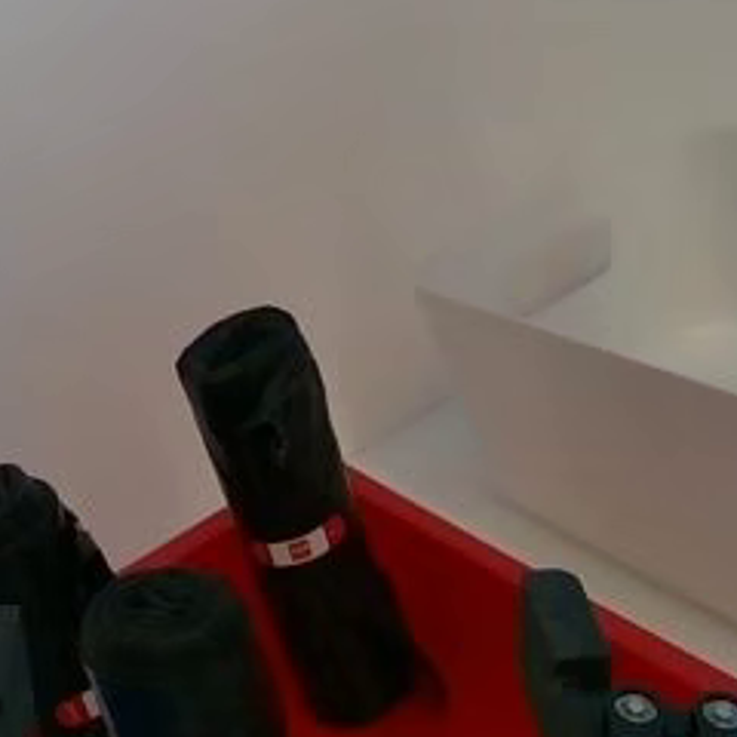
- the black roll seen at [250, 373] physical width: 38 millimeters
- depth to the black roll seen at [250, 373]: 393 millimeters
